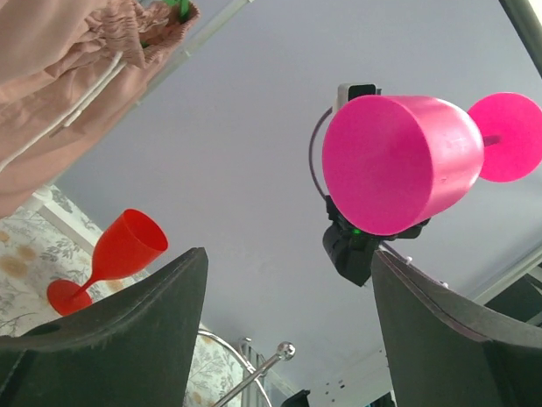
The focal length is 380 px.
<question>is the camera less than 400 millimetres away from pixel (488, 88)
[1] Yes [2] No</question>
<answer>2</answer>
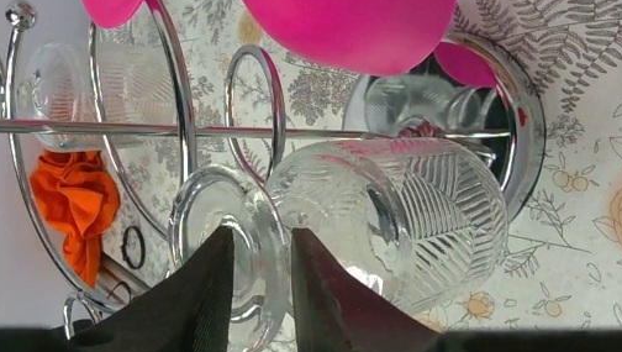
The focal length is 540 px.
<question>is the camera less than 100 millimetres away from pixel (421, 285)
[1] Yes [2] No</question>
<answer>2</answer>
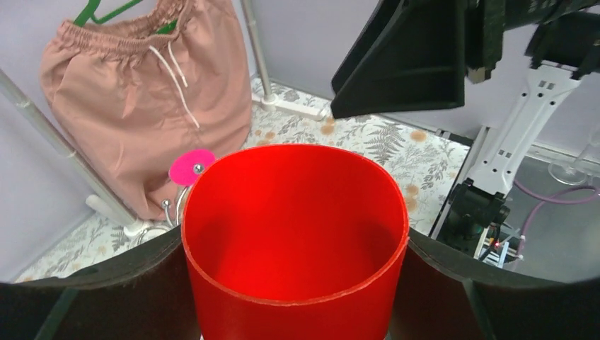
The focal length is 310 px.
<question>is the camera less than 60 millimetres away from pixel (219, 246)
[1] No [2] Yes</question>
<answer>1</answer>
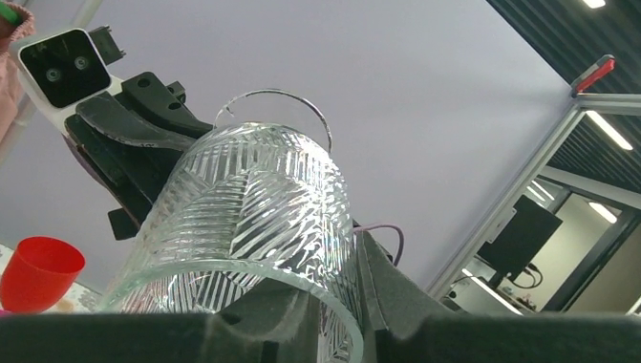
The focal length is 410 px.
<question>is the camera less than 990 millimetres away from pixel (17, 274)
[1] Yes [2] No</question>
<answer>1</answer>
